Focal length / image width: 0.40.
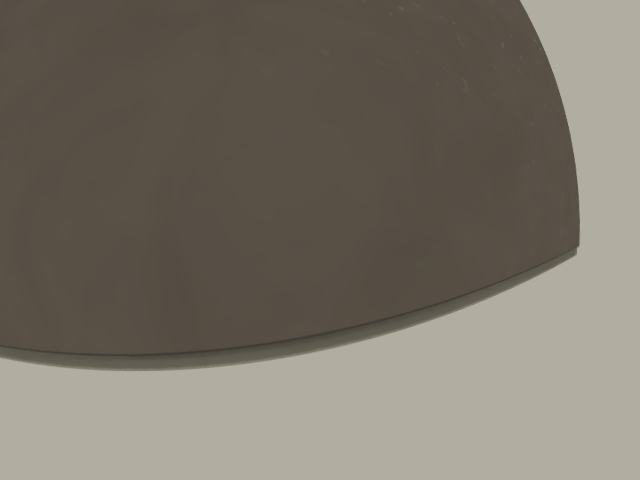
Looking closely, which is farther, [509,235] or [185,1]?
[509,235]

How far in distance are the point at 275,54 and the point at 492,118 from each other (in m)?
0.73

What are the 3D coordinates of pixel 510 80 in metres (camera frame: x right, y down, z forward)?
(0.793, -0.664, 0.725)

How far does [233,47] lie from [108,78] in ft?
1.05

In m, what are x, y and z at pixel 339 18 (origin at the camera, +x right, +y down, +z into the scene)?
(0.053, -0.605, 0.524)

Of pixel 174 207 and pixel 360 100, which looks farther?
pixel 360 100

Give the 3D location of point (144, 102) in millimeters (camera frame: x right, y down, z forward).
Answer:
(-387, -303, 422)

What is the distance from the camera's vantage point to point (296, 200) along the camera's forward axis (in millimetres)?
531

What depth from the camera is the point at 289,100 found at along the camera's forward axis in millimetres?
511

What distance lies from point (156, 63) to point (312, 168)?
0.46 metres

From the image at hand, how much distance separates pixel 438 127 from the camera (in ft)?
2.03

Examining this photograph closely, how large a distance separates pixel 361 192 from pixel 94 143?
632 millimetres

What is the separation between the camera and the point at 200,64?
448mm

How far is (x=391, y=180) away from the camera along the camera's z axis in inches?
23.12

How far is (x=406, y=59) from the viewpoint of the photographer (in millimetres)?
583

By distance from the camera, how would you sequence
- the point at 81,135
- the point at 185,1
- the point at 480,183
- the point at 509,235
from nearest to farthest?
the point at 81,135, the point at 185,1, the point at 480,183, the point at 509,235

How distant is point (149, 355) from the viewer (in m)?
0.46

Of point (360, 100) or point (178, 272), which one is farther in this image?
point (360, 100)

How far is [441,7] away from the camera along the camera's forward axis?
0.62m

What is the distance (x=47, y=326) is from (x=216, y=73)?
0.76 m

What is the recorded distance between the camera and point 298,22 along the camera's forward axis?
497 millimetres

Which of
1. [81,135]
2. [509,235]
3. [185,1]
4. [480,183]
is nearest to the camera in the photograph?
[81,135]

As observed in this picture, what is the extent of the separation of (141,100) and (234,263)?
1.407ft
